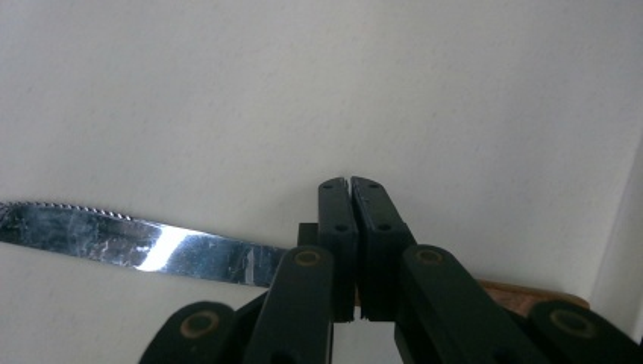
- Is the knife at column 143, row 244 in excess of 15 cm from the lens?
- no
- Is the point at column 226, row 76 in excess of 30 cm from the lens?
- no
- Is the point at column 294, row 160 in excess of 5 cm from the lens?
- yes
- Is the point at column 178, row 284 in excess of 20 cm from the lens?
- no
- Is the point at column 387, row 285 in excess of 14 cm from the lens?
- no
